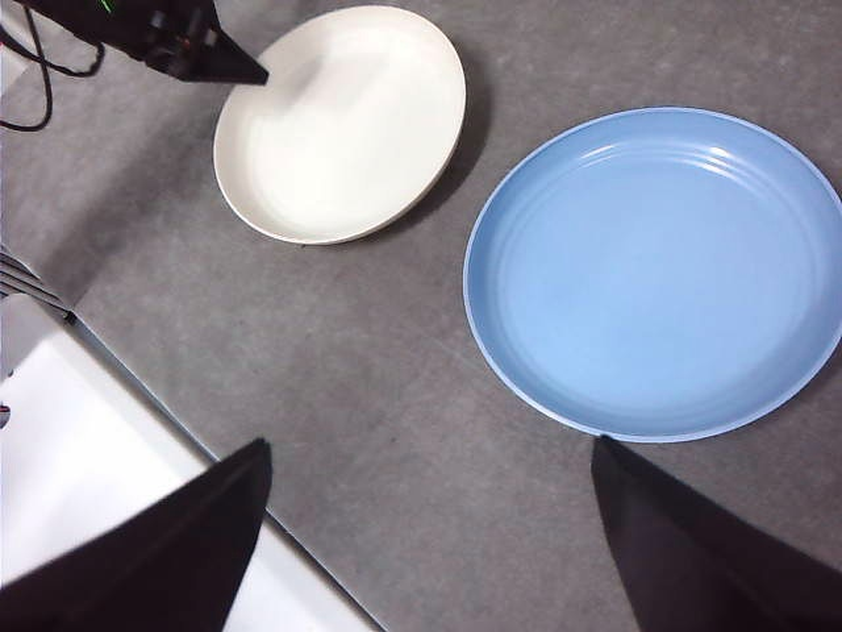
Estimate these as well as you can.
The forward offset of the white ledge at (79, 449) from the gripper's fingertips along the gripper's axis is 0.262 m.
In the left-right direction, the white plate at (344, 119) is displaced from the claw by 0.068 m left.
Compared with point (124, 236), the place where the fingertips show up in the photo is lower.
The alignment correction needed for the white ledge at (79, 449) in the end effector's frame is 0.254 m left and 0.175 m down.
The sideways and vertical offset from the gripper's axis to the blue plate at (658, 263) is 0.130 m right and 0.025 m down.
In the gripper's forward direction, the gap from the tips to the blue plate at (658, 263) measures 0.225 m.
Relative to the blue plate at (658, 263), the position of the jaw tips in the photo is lower.
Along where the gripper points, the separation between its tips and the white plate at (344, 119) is 0.385 m.
